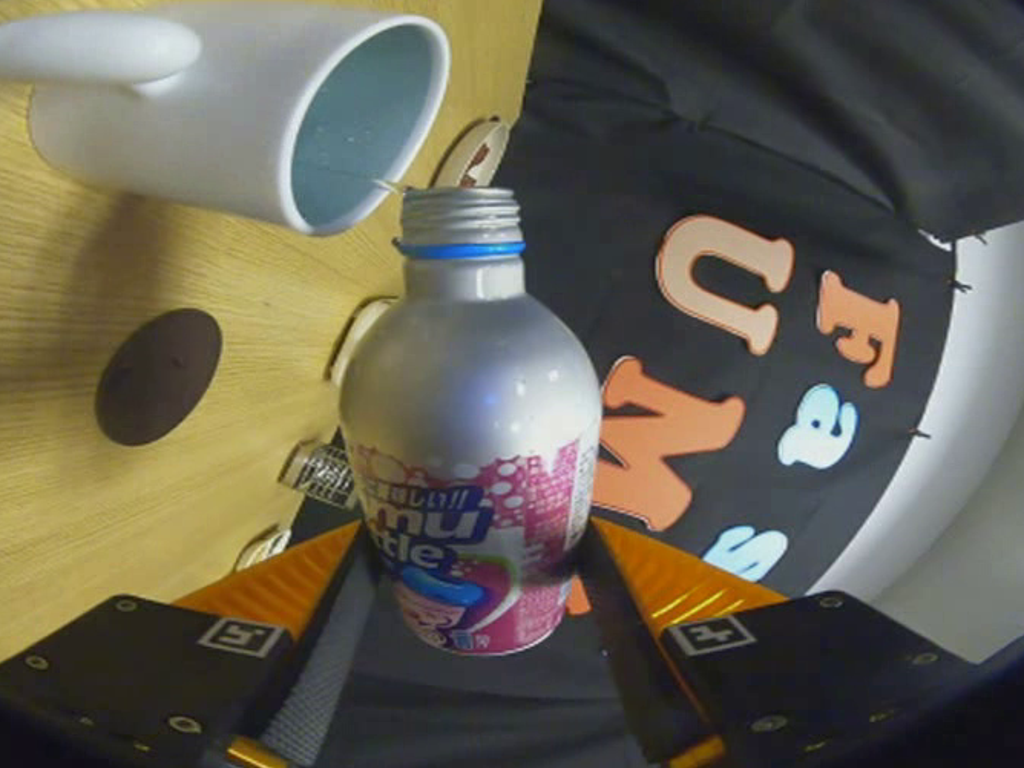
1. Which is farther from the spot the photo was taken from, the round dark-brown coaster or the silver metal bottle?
The round dark-brown coaster.
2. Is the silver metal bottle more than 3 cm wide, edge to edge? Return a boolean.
True
